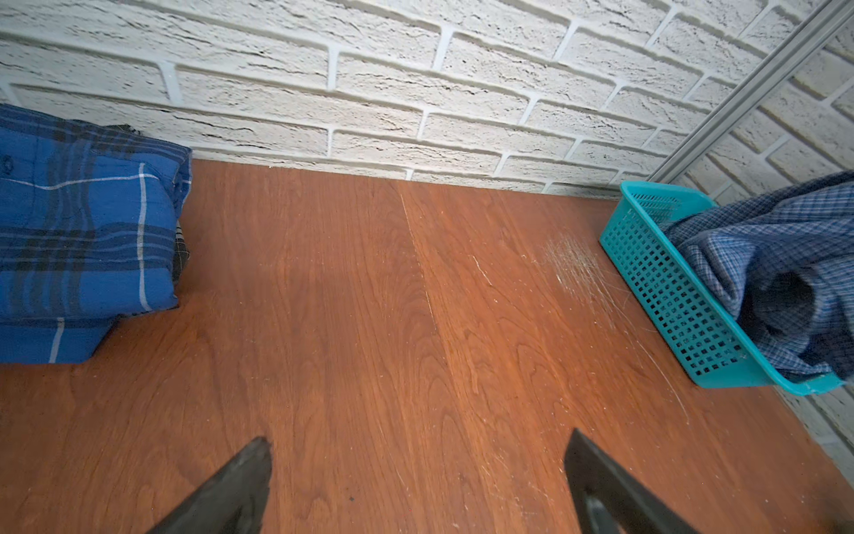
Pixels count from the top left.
The cloth at 93,184 lies ahead of the gripper tips, along the gripper axis, by 7 in.
Aligning the TCP with the cloth at 93,184 requires a shift to the left.
To point right at the cloth at 93,184, the image-frame shift for the gripper is up.
